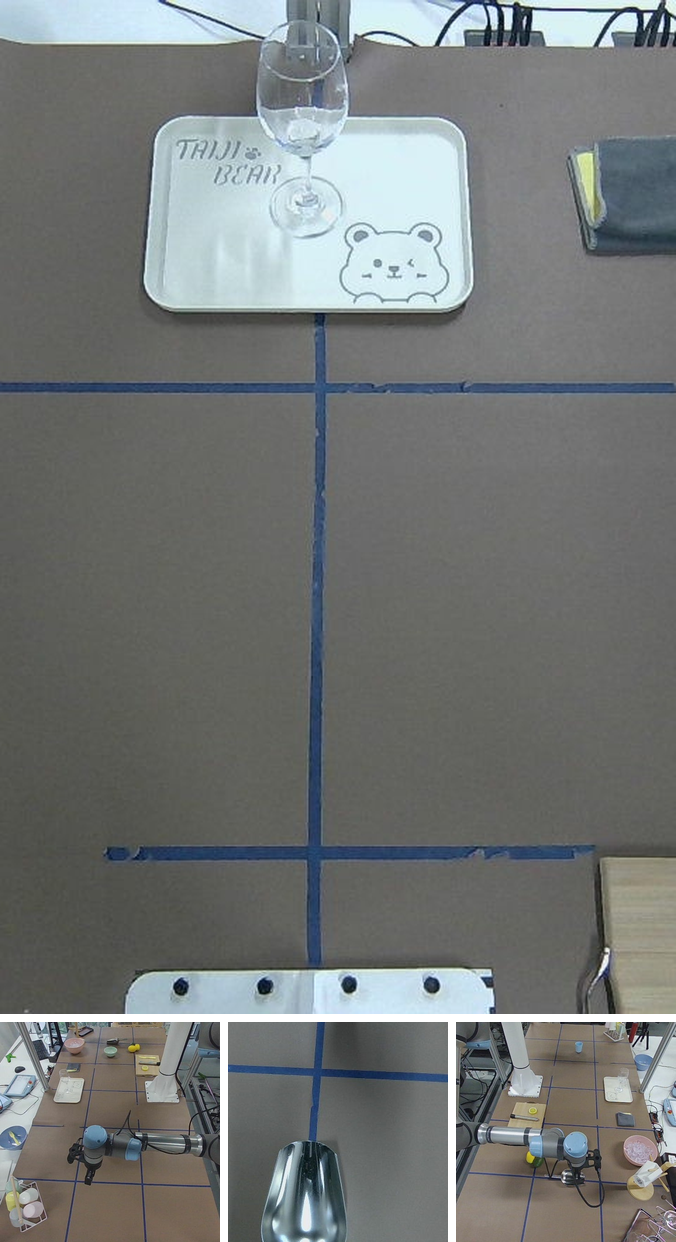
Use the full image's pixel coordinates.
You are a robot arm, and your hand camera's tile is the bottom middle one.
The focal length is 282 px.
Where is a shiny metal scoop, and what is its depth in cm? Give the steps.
Position in the image: (304, 1209)
Endpoints: (266, 1202), (344, 1202)
Apparent span = 344 - 266 = 78 px
Physical span ≈ 9.4 cm
Distance from the camera = focal length * physical span / apparent span = 282 * 9.4 / 78 = 34.0 cm
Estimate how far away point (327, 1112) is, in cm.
36.1
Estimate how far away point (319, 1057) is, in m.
0.366
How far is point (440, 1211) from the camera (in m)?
0.340
